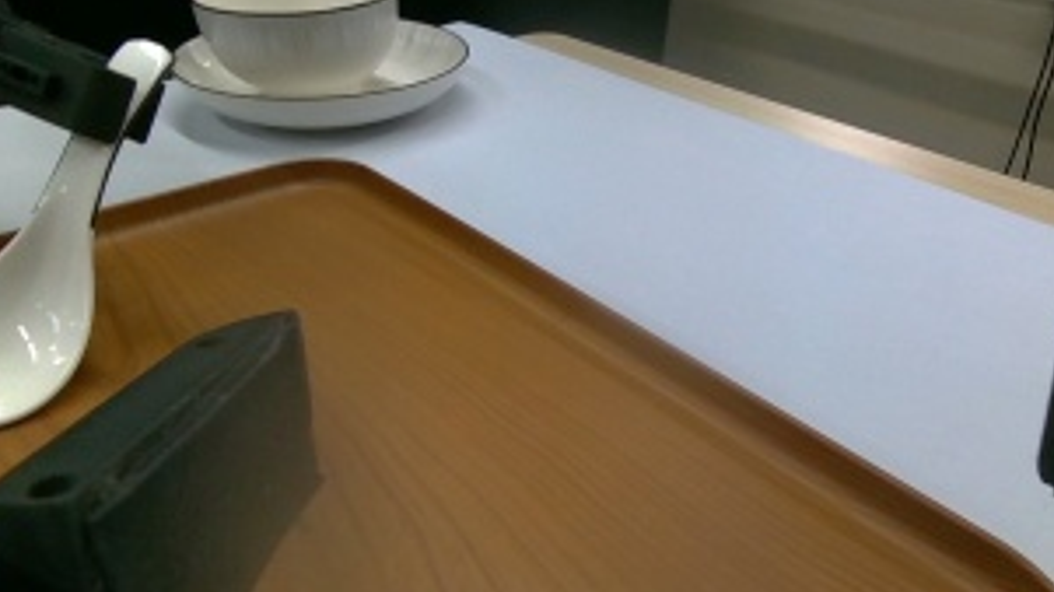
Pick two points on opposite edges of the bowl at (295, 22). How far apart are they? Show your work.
True size: about 10.3 cm
Opposite edges: (201, 31), (393, 31)
Size in the image = 393 - 201 = 192 px
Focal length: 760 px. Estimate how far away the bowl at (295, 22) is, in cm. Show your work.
Distance from the camera = focal length * true size / size in the image = 760 * 10.3 / 192 = 40.8 cm
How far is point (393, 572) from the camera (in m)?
0.193
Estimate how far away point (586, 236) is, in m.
0.352
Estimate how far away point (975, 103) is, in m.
1.354
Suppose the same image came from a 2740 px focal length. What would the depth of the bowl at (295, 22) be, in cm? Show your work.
Distance from the camera = focal length * true size / size in the image = 2740 * 10.3 / 192 = 147.0 cm
